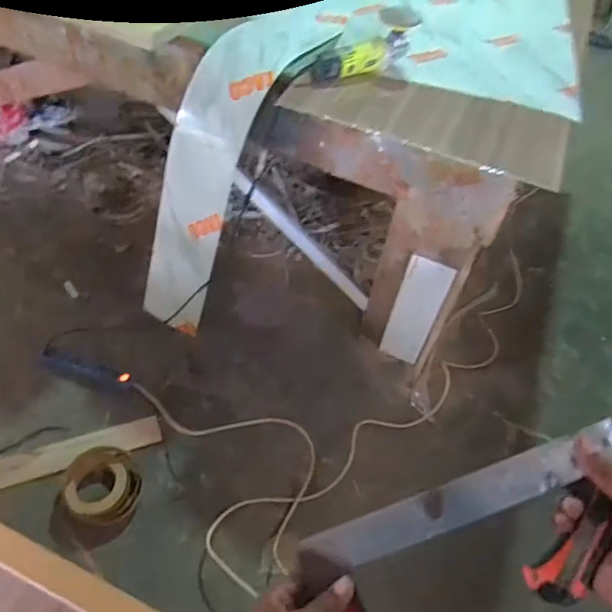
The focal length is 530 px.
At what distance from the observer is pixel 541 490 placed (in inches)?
18.24

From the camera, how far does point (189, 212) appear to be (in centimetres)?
150.1

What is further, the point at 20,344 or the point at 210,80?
the point at 20,344

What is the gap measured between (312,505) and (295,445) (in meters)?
0.16

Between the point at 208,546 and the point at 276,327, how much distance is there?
0.74 m

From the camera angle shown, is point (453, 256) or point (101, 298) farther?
point (101, 298)

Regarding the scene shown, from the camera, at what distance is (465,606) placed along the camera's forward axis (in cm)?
128.1

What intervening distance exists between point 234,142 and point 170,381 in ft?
2.38

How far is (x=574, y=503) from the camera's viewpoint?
1.453ft

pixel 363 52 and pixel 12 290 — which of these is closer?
pixel 363 52

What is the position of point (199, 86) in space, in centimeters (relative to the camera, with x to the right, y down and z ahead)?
(-25.8, -53.4, 129.6)

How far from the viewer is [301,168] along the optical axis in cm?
224.2

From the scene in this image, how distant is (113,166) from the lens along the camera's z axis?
7.562 feet

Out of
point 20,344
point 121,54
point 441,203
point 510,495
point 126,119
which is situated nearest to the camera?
point 510,495

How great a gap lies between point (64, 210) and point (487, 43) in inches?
63.38

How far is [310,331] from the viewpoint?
5.957 feet

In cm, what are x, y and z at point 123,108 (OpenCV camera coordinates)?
(-87.6, -94.5, 255.2)

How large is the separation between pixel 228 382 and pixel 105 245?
0.73 meters

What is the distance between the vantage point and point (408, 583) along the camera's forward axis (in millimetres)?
1292

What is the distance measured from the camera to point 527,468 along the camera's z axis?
0.47 m

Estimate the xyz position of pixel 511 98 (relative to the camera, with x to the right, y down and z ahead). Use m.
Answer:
(0.505, -0.509, 1.309)

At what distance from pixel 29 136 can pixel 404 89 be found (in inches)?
68.55

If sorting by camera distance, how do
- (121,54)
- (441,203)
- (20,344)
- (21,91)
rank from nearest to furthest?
1. (441,203)
2. (121,54)
3. (20,344)
4. (21,91)
